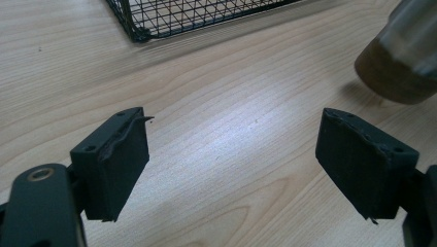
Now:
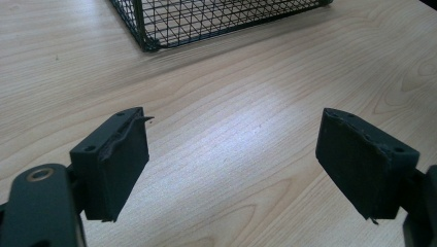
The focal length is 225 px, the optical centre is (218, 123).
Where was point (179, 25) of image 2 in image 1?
[171, 13]
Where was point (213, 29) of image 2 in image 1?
[208, 17]
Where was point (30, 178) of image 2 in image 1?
on the gripper
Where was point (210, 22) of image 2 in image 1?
[205, 9]
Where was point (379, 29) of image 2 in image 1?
[387, 16]
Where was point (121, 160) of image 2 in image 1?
on the gripper
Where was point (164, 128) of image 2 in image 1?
[153, 124]
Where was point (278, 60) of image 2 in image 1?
[278, 50]
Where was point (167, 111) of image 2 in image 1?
[156, 106]
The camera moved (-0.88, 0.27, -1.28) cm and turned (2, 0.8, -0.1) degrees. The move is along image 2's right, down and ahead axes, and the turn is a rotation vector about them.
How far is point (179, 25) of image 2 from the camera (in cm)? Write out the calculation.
In image 1: (171, 13)
Lens distortion: small
With the camera's turn undone = (171, 13) rotated by (-2, -0.8, 0.1) degrees = (169, 22)
Disparity in x = 169 − 179 = -10 px
Pixels from centre = 169 − 218 = -49 px
Depth = (focal length × move right − pixels from centre × move ahead) ÷ disparity = (225 × (-0.88) − (-49) × (-1.28)) ÷ (-10) = (-198 − 62.72) ÷ (-10) = -260.72 ÷ (-10) = 26.1 cm
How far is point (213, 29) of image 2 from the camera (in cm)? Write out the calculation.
In image 1: (208, 17)
Lens distortion: small
With the camera's turn undone = (208, 17) rotated by (-2, -0.8, 0.1) degrees = (205, 26)
Disparity in x = 205 − 213 = -8 px, too small to triangulate
Estimated depth ≈ 27.4 cm
